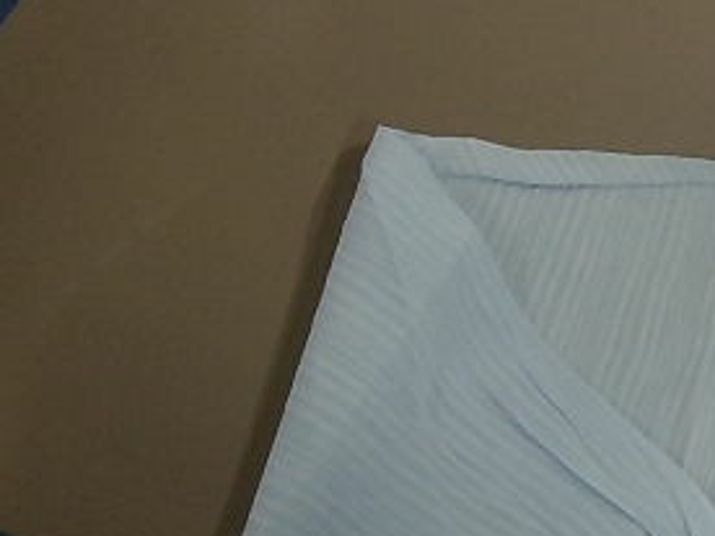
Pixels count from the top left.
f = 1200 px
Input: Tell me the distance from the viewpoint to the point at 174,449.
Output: 388 mm
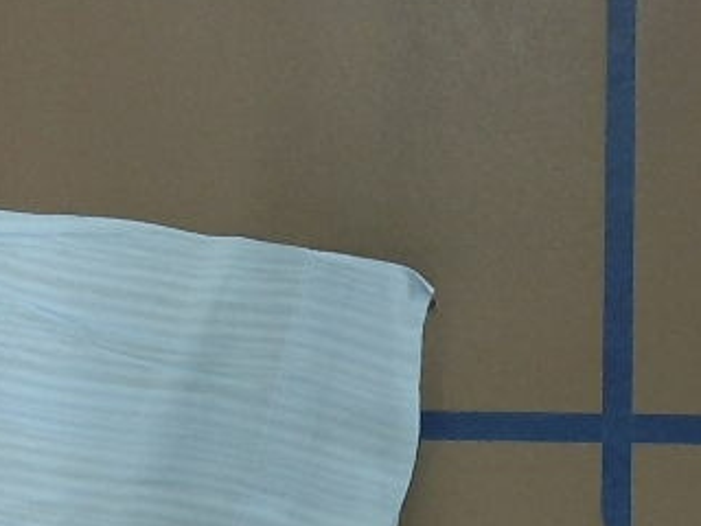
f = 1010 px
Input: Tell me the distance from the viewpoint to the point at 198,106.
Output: 364 mm
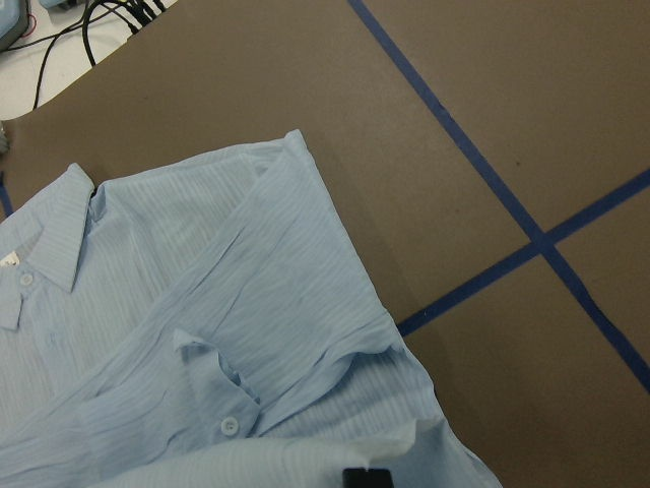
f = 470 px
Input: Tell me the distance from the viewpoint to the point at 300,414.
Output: 336 mm
